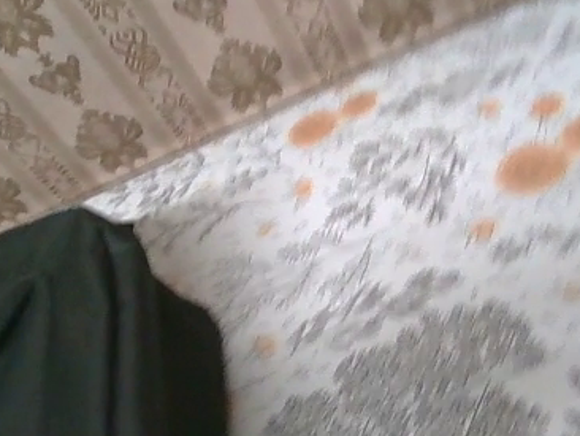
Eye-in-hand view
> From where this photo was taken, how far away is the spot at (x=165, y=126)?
22.8 inches
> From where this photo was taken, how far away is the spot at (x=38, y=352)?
11.9 inches
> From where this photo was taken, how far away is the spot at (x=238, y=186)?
19.3 inches
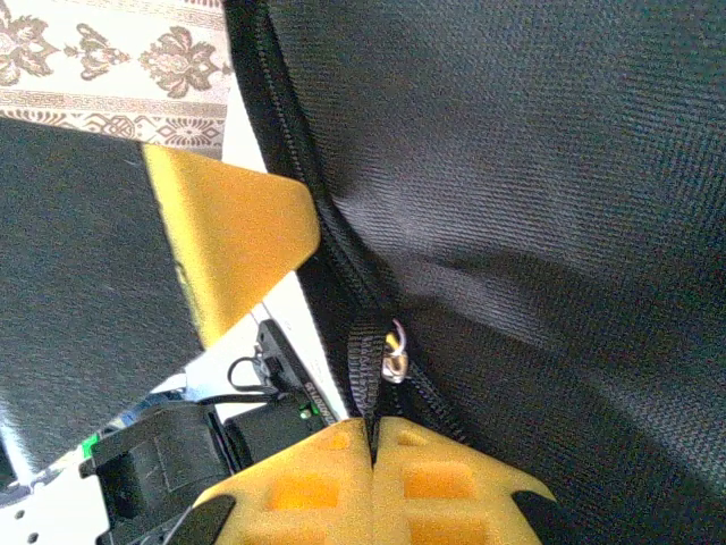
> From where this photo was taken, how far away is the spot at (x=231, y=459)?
11.9 inches
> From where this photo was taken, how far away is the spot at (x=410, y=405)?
4.2 inches
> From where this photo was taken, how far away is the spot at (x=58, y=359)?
2.7 inches
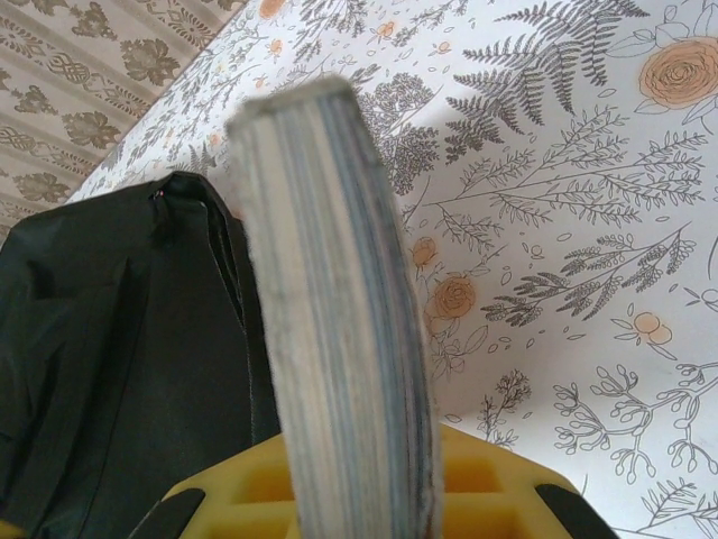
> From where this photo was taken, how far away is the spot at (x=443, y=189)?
11.8 inches
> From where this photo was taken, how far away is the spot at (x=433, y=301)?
11.2 inches
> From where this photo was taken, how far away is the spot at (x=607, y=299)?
9.0 inches
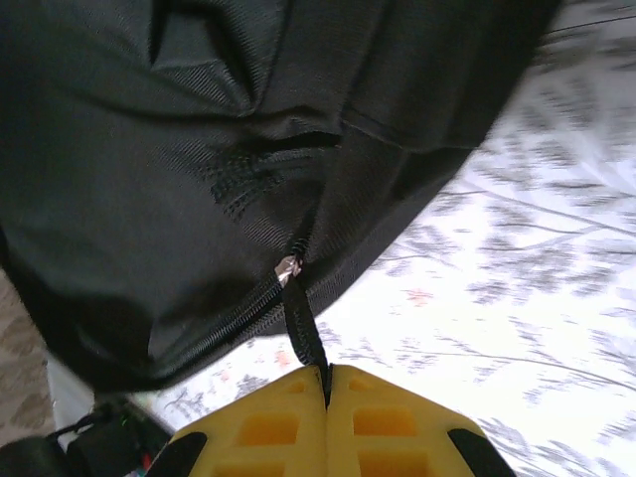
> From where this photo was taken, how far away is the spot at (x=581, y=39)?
5.8 inches
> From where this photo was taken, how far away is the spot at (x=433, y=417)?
2.6 inches
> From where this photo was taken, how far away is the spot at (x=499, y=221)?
6.9 inches
